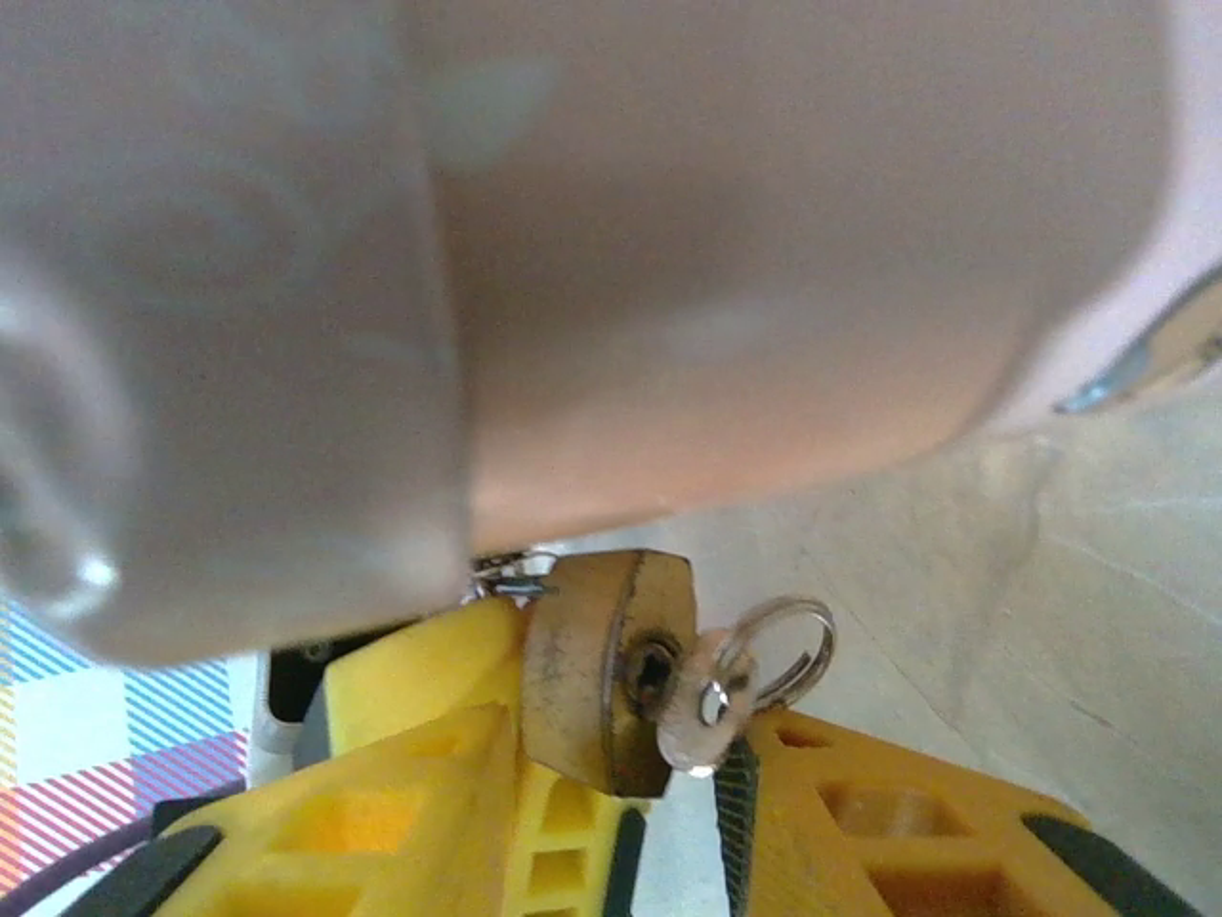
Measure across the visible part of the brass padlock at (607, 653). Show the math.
True size ≈ 2.9 cm
Edges: (592, 785), (620, 551)
Size in pixels = √((620 - 592)² + (785 - 551)²) = 236 px
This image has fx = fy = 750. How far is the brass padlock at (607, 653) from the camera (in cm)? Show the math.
Depth = focal length × true size / size in pixels = 750 × 2.9 / 236 = 9.2 cm
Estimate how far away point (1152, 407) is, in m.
0.075
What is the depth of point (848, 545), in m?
0.129
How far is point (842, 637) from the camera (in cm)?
13.6
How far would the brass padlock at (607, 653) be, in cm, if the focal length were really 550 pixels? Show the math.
Depth = focal length × true size / size in pixels = 550 × 2.9 / 236 = 6.8 cm
